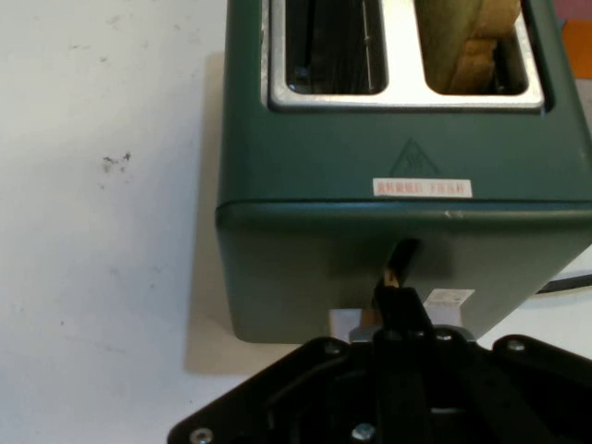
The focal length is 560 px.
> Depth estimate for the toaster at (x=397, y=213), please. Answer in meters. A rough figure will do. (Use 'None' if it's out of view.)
Around 0.17 metres
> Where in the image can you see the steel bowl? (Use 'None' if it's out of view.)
None
